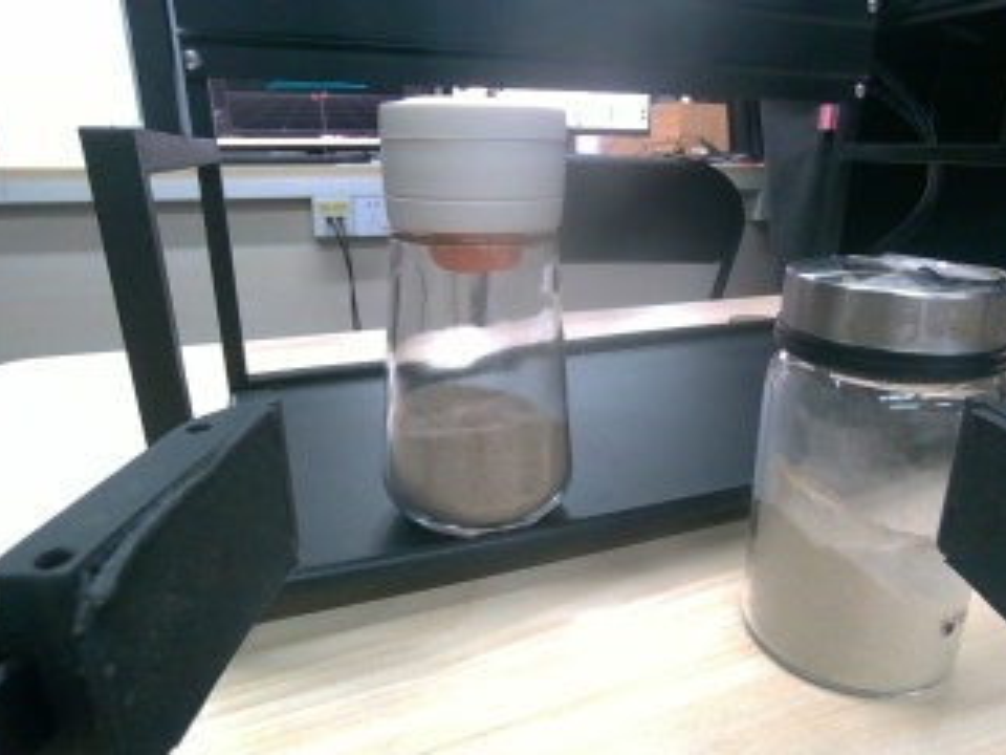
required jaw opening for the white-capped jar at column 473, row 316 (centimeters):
6.1
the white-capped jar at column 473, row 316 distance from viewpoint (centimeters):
22.3
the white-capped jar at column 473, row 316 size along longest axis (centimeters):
14.2
